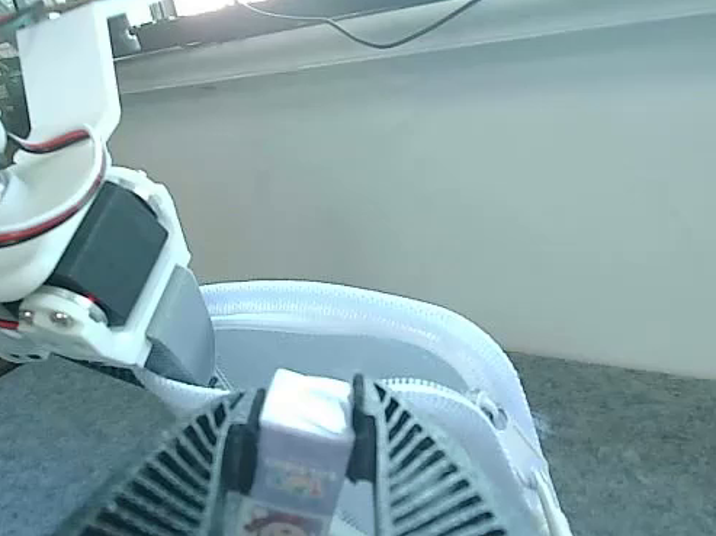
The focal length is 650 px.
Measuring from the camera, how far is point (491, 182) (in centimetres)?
49.1

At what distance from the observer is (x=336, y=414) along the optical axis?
121 millimetres

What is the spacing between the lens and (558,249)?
1.596 ft

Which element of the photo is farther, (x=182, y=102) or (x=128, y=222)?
(x=182, y=102)

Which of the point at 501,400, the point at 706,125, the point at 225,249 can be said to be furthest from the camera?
the point at 225,249

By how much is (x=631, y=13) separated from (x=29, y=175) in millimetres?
335

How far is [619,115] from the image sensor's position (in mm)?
423

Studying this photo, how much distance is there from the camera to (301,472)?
4.68 inches

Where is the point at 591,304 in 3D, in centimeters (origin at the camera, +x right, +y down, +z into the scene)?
(17.3, 2.7, 49.1)

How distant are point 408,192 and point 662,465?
0.27 m

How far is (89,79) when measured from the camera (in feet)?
0.61

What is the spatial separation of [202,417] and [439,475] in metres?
0.04

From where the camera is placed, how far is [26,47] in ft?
0.65

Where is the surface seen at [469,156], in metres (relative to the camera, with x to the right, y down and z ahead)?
(0.083, -0.083, 0.492)

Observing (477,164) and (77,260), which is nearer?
(77,260)

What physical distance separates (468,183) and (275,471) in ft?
1.34

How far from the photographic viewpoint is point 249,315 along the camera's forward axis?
0.22 metres

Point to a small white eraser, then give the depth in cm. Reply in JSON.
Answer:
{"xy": [294, 471], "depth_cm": 11.9}
